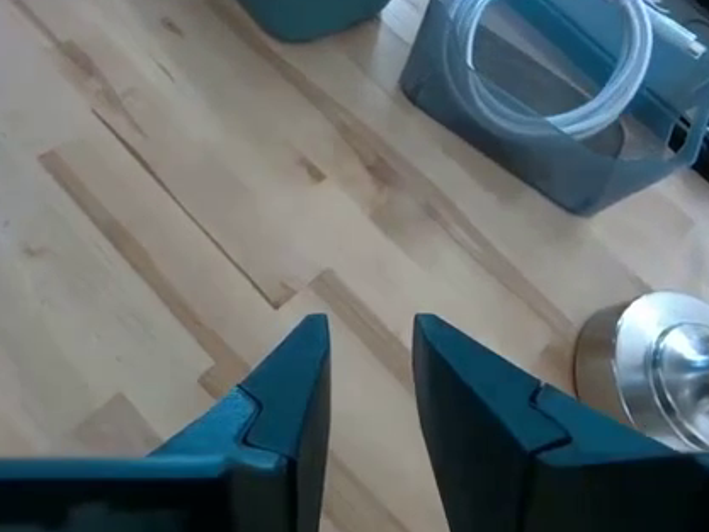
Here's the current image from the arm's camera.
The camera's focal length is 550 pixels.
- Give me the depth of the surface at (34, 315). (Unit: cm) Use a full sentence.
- The estimated depth of the surface at (34, 315) from the camera is 27.0 cm.
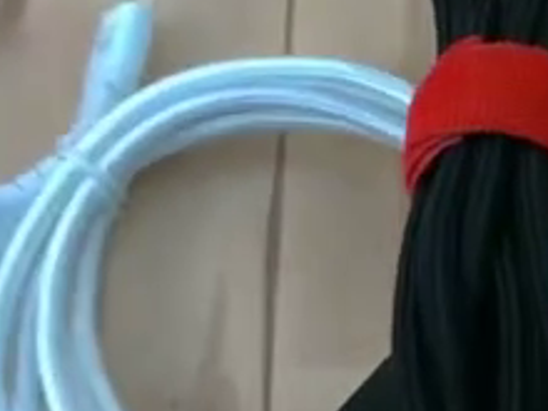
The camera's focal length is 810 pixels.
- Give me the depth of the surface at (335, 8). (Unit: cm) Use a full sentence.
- The estimated depth of the surface at (335, 8) from the camera is 25.2 cm.
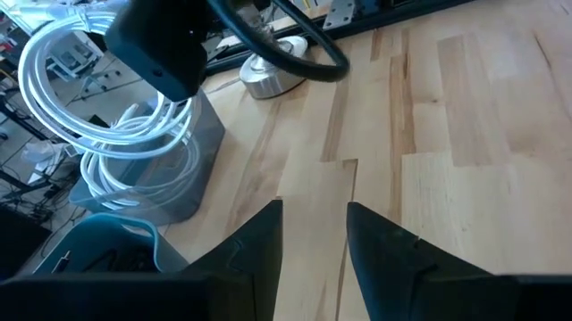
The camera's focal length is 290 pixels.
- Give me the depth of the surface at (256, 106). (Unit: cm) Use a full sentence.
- The estimated depth of the surface at (256, 106) from the camera is 47.1 cm.
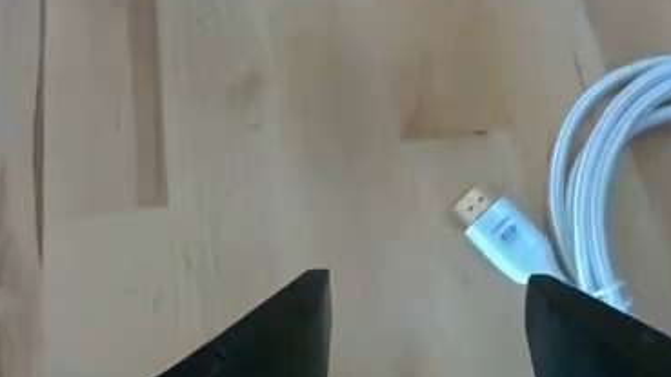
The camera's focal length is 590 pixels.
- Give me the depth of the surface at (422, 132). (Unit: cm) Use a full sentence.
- The estimated depth of the surface at (422, 132) from the camera is 22.6 cm.
